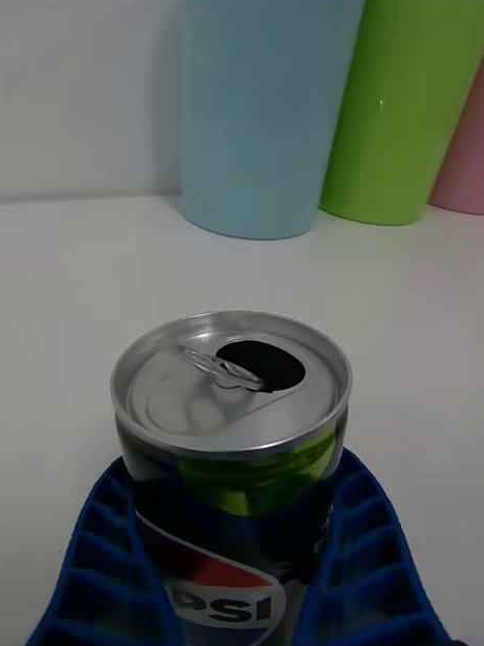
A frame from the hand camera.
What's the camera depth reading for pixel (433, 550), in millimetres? 158
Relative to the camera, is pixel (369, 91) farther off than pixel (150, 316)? yes
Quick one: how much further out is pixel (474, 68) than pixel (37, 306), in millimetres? 119
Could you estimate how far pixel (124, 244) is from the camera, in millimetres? 373
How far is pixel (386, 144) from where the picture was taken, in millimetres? 421
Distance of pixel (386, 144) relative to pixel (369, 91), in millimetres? 54
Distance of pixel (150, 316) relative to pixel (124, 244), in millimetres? 126
